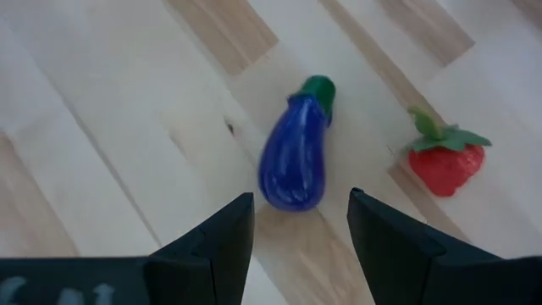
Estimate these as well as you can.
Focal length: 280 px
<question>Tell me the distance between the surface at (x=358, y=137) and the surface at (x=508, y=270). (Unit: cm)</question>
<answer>about 11.9 centimeters</answer>
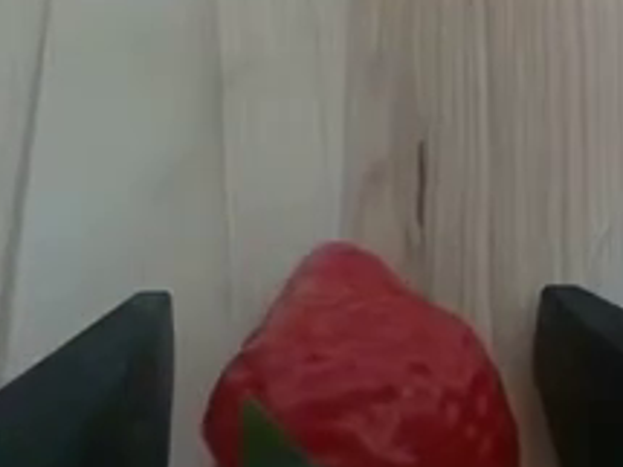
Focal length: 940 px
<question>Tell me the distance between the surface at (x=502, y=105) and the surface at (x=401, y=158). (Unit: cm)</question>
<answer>about 1.5 centimeters</answer>
